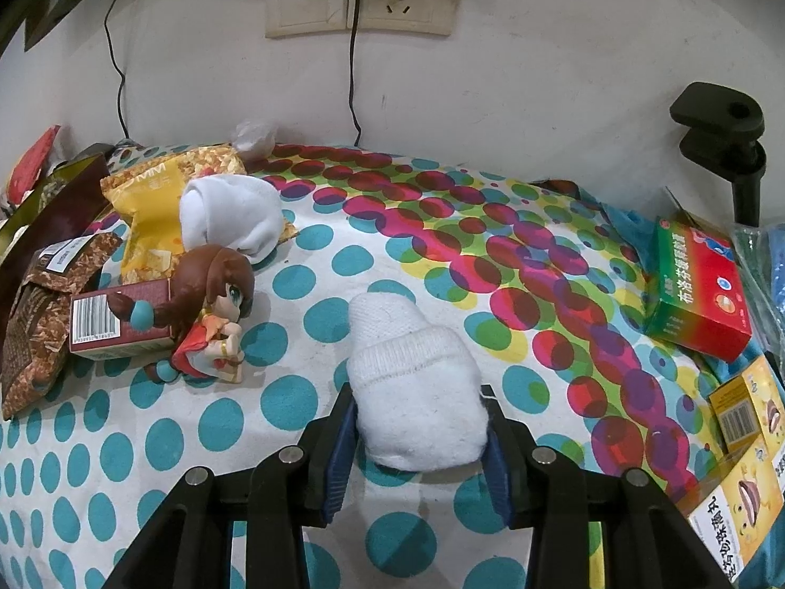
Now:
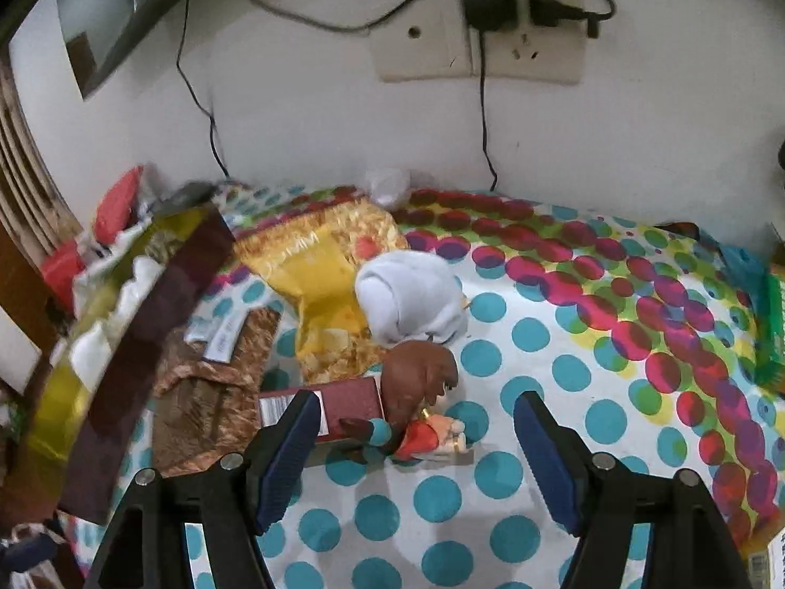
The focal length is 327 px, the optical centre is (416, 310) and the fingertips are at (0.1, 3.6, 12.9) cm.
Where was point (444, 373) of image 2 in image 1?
[228, 272]
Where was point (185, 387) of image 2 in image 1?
[25, 294]
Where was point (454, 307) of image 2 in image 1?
[269, 225]
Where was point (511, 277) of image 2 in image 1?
[346, 212]
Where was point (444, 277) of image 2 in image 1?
[264, 196]
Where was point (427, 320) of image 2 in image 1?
[239, 235]
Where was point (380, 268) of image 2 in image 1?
[199, 181]
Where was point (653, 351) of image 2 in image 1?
[503, 286]
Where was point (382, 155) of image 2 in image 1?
[259, 111]
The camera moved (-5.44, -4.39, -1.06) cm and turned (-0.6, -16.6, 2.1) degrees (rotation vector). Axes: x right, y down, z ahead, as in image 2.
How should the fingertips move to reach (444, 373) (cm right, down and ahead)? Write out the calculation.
In image 1: (228, 272)
Lens distortion: too large to triangulate
Estimated depth ≈ 15.0 cm
Right of the camera = (x - centre x) · depth / focal length = (444 - 416) · 15.0 / 327 = 1.3 cm
Down from the camera = (y - centre y) · depth / focal length = (373 - 310) · 15.0 / 327 = 2.9 cm
Offset = (right, down, depth) - fingertips = (1.3, 2.9, 15.0) - (0.1, 3.6, 12.9) = (1.2, -0.7, 2.1) cm
Between the fingers? no
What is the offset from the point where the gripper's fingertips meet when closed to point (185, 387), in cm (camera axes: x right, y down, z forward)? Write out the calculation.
In image 1: (25, 294)
Lens distortion: too large to triangulate
Estimated depth ≈ 14.0 cm
Right of the camera ≈ -12.5 cm
Down from the camera ≈ 4.1 cm
Offset = (right, down, depth) - fingertips = (-12.5, 4.1, 14.0) - (0.1, 3.6, 12.9) = (-12.6, 0.5, 1.1) cm
Between the fingers? no
